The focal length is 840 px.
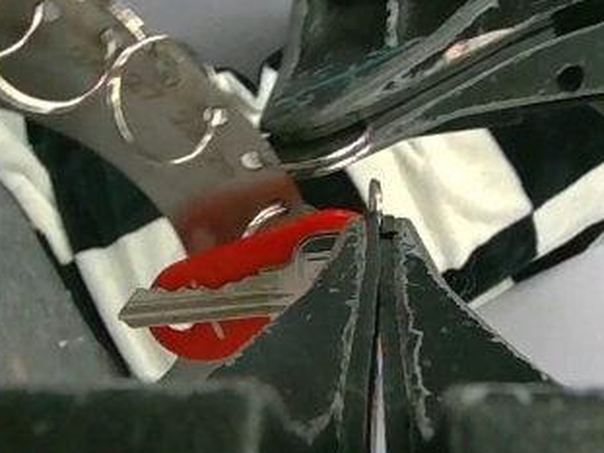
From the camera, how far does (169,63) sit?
0.495 feet

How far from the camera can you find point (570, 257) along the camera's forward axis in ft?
2.98

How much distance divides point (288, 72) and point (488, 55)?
4.5 centimetres

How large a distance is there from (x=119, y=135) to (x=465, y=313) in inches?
3.25

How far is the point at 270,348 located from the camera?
3.62 inches

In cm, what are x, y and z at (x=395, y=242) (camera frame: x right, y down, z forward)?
(1.5, 0.2, 13.2)

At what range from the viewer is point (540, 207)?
79.0 cm

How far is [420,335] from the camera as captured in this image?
0.304ft

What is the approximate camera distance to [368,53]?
0.18 metres

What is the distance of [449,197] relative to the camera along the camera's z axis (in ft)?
2.44

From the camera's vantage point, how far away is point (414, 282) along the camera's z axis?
0.362 ft

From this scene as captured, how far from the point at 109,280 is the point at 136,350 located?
6.3cm

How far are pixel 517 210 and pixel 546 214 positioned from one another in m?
0.04

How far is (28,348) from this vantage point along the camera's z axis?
0.67 metres

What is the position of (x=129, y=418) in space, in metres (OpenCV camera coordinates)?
(-0.007, 0.008, 0.035)

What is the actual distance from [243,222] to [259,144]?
1.5cm

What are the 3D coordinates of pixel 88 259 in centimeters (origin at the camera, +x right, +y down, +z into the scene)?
(-17.6, 2.5, 72.9)
